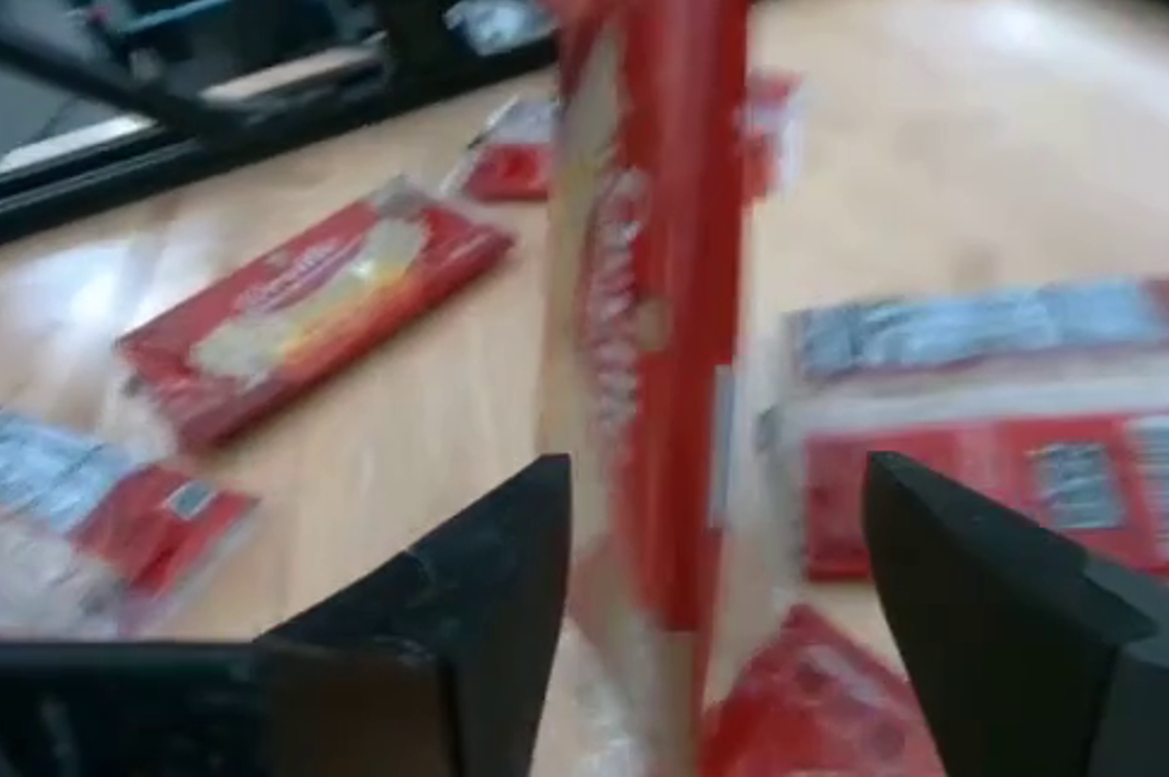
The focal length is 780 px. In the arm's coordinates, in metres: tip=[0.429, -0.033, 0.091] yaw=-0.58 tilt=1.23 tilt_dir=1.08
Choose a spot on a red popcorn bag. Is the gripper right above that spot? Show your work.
Red popcorn bag: pixel (238, 348)
Spot straight below the gripper: (791, 746)
Error right in the picture ≈ -0.193 m
Error up in the picture ≈ 0.165 m
Picture right, in the arm's axes = (cos(yaw), sin(yaw)) = (cos(-0.58), sin(-0.58)) = (0.836, -0.548)
Picture up, in the arm's axes = (-sin(yaw), cos(yaw)) = (0.548, 0.836)
Move = error right × picture right + error up × picture up = -0.193 × (0.836, -0.548) + 0.165 × (0.548, 0.836) = (-0.071, 0.244) m
Target = tip + move = (0.429, -0.033) + (-0.071, 0.244) = (0.358, 0.211) m
Distance to move = √((-0.071)² + 0.244²) = 0.254 m
Lined up (within 0.02 m)? 0.254 ≥ 0.02, so no
